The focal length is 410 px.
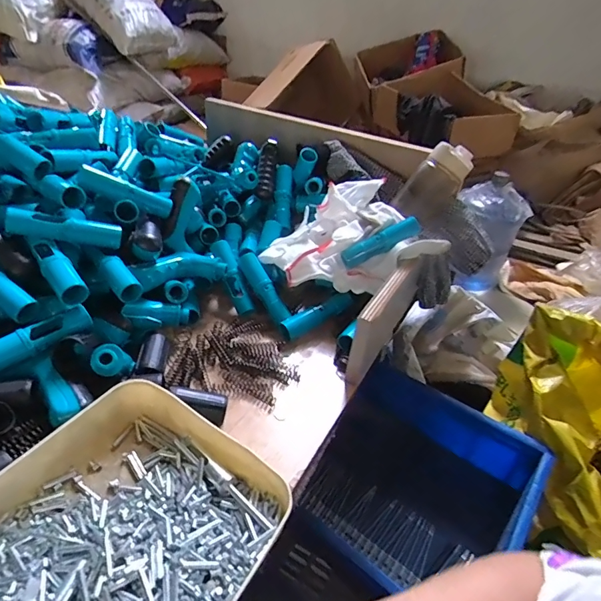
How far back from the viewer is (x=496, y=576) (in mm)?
330

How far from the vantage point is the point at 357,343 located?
499 millimetres

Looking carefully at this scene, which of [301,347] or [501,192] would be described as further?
[501,192]

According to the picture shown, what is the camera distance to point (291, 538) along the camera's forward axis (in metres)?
0.709

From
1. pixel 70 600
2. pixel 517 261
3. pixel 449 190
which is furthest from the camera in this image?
pixel 517 261

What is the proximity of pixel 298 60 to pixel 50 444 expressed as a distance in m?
2.495

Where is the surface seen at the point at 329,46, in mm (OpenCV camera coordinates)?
(162, -1417, 2291)

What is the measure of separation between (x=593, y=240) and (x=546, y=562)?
1.826 meters

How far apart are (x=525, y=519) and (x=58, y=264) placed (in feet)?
2.179

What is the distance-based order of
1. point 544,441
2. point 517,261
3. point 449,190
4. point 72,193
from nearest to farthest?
1. point 72,193
2. point 544,441
3. point 449,190
4. point 517,261

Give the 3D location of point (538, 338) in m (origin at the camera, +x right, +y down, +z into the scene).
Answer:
(0.378, 0.061, 0.652)

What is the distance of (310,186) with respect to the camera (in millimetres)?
732

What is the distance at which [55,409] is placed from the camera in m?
0.405

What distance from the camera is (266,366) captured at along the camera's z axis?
1.735 ft

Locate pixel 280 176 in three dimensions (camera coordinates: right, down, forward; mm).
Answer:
(-36, -228, 754)

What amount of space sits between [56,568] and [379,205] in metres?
0.595

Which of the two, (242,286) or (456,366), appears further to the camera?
(456,366)

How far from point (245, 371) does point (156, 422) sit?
0.124 metres

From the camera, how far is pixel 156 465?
0.408m

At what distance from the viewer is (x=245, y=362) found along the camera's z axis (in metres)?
0.533

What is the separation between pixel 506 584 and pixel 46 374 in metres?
0.464

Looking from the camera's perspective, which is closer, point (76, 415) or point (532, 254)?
point (76, 415)

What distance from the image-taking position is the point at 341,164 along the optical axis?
72.9cm
